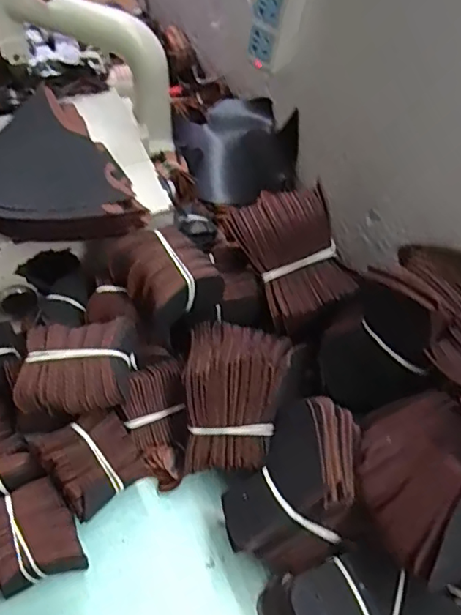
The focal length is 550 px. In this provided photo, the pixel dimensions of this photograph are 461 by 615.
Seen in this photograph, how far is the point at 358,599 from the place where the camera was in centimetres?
42.4

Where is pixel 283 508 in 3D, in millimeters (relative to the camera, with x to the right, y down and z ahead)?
(43, 166, 445)

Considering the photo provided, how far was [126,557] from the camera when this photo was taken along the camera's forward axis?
0.501 meters

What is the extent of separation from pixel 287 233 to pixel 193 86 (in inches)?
16.32

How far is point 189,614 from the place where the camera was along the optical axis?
0.480 metres

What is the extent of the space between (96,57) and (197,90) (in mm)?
163

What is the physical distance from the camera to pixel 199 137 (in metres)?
0.738

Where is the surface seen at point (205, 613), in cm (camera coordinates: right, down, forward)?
(-2.2, 28.2, 48.1)

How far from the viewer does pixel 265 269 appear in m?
0.577

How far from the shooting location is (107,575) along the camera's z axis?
0.489 m

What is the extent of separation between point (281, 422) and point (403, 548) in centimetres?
15.4

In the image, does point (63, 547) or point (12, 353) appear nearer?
point (63, 547)

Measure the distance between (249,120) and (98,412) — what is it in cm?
45.9

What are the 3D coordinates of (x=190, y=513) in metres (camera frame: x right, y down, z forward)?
(-0.040, 0.207, 0.530)

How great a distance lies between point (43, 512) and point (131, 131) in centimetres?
44.5

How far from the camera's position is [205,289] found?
0.527 meters

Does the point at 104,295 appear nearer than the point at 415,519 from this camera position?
No

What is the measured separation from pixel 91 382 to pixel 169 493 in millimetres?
152

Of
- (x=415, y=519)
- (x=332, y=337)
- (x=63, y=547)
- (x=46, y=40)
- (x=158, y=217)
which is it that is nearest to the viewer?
(x=415, y=519)

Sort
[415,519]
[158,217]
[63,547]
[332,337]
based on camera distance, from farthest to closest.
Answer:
[158,217] → [332,337] → [63,547] → [415,519]

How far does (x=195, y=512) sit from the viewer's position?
1.740 feet

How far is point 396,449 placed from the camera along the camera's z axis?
41.6 centimetres

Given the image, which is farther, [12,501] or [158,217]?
[158,217]
